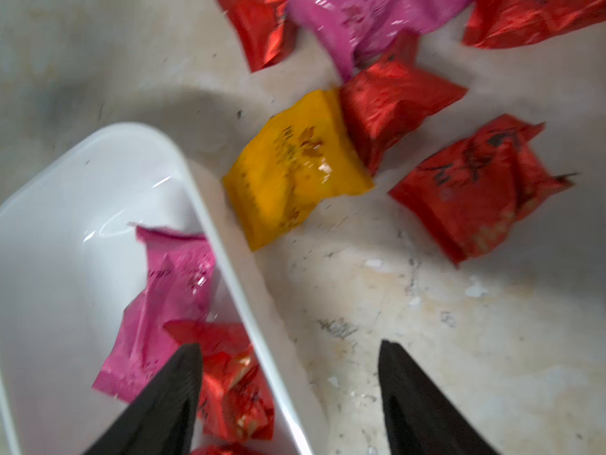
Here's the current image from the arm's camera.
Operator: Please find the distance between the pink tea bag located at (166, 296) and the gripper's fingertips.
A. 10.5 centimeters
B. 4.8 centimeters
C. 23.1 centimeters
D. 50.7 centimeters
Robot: A. 10.5 centimeters
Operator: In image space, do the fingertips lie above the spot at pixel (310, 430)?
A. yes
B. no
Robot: A. yes
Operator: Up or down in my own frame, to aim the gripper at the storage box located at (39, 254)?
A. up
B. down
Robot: B. down
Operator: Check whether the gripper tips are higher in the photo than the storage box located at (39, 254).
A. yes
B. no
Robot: B. no
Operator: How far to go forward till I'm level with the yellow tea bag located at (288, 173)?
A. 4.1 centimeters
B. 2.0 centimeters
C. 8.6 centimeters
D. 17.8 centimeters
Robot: C. 8.6 centimeters
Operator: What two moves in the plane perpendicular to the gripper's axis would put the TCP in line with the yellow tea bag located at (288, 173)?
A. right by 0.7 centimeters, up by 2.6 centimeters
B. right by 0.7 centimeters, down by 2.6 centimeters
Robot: A. right by 0.7 centimeters, up by 2.6 centimeters
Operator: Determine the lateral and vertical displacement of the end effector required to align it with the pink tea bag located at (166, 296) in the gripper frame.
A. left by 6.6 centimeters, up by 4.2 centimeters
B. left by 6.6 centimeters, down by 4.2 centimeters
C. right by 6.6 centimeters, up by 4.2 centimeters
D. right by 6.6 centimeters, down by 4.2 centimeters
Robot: B. left by 6.6 centimeters, down by 4.2 centimeters
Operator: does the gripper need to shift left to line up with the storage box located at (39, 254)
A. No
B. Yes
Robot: B. Yes
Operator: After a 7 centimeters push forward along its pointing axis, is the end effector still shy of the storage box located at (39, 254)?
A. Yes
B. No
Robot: A. Yes
